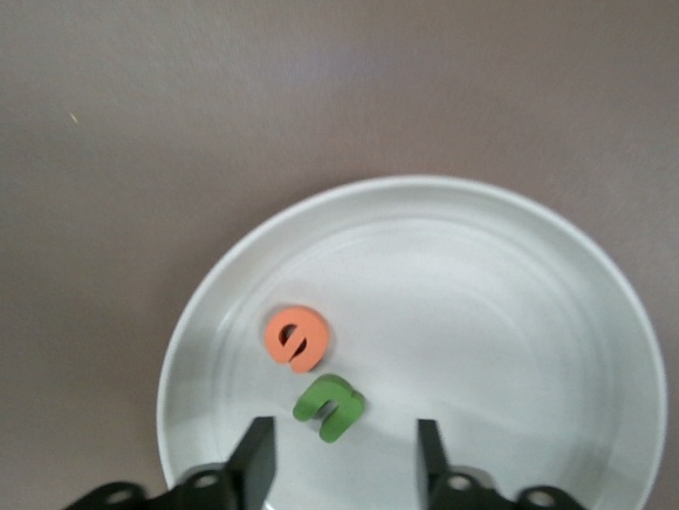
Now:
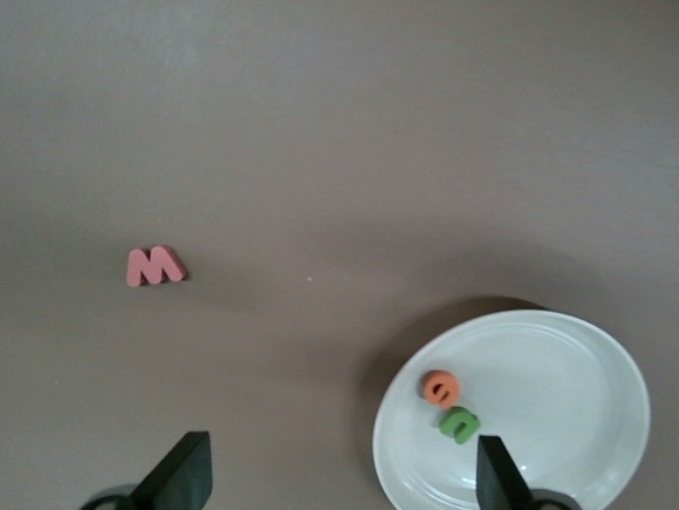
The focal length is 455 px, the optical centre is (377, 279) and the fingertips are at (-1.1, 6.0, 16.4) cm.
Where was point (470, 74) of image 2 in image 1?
out of view
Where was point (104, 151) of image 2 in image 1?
out of view
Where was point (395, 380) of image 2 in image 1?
[197, 295]
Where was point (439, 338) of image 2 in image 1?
[270, 221]
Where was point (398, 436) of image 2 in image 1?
[228, 427]
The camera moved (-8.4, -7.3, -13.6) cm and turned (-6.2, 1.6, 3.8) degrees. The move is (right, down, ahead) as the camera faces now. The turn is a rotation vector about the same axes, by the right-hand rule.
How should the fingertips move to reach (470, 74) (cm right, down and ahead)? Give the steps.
Match in image 1: out of view, so can't triangulate
Estimated depth ≈ 27.5 cm
Right of the camera = (x - centre x) × depth / focal length = (470 - 377) × 27.5 / 455 = 5.6 cm
Down from the camera = (y - centre y) × depth / focal length = (74 - 279) × 27.5 / 455 = -12.4 cm
From the fingertips = (right, down, depth) - fingertips = (5.6, -12.4, 27.5) - (-1.1, 6.0, 16.4) = (6.7, -18.4, 11.1) cm
Between the fingers? no
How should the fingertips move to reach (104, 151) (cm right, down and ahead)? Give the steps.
Match in image 1: out of view, so can't triangulate
Estimated depth ≈ 27.7 cm
Right of the camera ≈ -16.8 cm
Down from the camera ≈ -7.9 cm
From the fingertips = (right, down, depth) - fingertips = (-16.8, -7.9, 27.7) - (-1.1, 6.0, 16.4) = (-15.7, -13.9, 11.3) cm
Between the fingers? no
